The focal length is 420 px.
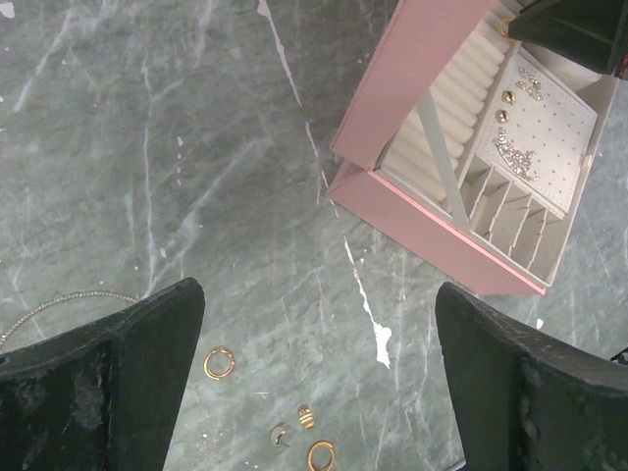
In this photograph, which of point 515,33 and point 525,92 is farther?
point 525,92

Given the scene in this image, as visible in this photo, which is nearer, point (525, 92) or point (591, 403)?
point (591, 403)

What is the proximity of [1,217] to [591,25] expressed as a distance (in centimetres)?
39.4

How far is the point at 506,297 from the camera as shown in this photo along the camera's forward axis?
0.397 metres

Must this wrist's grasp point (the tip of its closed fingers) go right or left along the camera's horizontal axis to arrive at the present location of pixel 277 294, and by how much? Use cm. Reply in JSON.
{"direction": "left", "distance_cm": 2.9}

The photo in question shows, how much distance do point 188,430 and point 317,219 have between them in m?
0.179

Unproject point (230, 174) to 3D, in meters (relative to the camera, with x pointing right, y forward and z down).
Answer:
(-0.063, 0.325, -0.046)

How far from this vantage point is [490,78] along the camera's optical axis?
1.092 ft

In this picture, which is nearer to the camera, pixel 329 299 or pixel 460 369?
pixel 460 369

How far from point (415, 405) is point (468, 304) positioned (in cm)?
27.3

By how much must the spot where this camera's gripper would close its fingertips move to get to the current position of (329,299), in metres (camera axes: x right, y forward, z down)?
(0.011, 0.189, 0.033)

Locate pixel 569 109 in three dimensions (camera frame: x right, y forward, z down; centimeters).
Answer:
(21.8, 34.8, -10.7)

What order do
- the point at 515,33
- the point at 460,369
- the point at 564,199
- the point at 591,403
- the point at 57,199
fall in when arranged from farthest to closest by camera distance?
the point at 564,199
the point at 515,33
the point at 57,199
the point at 460,369
the point at 591,403

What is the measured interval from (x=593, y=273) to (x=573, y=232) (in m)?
0.051

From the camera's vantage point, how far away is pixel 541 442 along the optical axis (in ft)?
0.235

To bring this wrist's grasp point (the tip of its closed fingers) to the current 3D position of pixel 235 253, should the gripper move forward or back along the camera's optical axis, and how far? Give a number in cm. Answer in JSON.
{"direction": "forward", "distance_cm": 17.0}

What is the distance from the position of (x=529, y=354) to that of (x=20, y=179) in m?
0.311

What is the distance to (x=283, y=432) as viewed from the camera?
31.4 centimetres

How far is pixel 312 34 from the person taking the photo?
362mm

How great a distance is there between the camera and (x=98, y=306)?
0.286m

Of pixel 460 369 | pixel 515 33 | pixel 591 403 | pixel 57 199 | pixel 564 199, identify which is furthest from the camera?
pixel 564 199

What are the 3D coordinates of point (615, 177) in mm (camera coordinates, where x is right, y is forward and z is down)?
(351, 471, -68)

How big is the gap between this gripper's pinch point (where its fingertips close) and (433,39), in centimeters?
10.1

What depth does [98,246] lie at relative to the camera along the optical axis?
290mm

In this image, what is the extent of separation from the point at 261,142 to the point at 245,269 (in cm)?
10.0

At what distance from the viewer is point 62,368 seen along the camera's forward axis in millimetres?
76

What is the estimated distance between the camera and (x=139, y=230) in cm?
29.9
